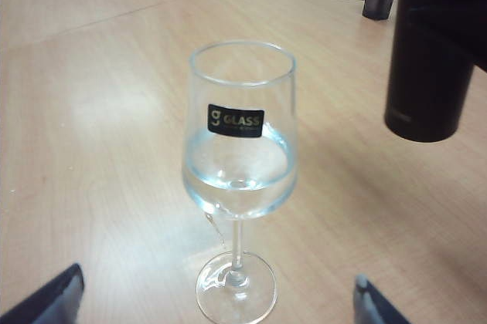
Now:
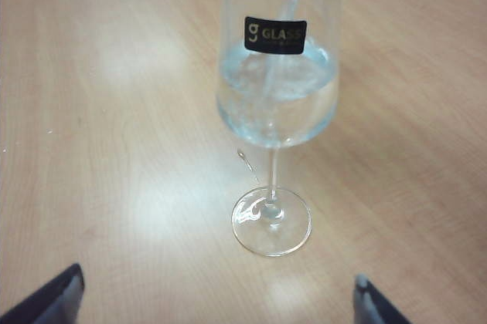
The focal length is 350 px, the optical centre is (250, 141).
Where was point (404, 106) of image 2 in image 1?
[366, 170]
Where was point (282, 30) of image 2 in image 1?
[242, 117]
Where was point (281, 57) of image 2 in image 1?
[241, 139]
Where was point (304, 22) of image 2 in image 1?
[262, 111]
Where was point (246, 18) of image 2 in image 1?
[209, 105]
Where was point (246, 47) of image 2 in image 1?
[209, 129]
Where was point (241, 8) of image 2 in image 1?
[205, 94]
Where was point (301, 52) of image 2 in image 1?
[259, 135]
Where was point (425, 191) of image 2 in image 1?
[387, 256]
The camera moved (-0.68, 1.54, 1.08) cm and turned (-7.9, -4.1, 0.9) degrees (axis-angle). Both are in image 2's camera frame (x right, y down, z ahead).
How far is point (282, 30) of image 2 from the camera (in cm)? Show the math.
Same point in image 1: (242, 117)
Lens distortion: small
With the camera's turn undone = (242, 117) rotated by (7.9, 4.1, -0.9) degrees = (266, 68)
Shift in y = 68 - 30 = 38 px
Pixels from centre = 68 - 141 = -73 px
Depth = (focal length × move down - pixels from centre × move ahead) / shift = (350 × 1.54 - (-73) × 1.08) / 38 = (539 - (-78.84)) / 38 = 617.84 / 38 = 16.3 cm
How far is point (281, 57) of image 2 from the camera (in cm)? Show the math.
Same point in image 1: (241, 139)
Lens distortion: small
With the camera's turn undone = (241, 139) rotated by (7.9, 4.1, -0.9) degrees = (266, 90)
Shift in y = 90 - 57 = 33 px
Pixels from centre = 90 - 141 = -51 px
Depth = (focal length × move down - pixels from centre × move ahead) / shift = (350 × 1.54 - (-51) × 1.08) / 33 = (539 - (-55.08)) / 33 = 594.08 / 33 = 18.0 cm
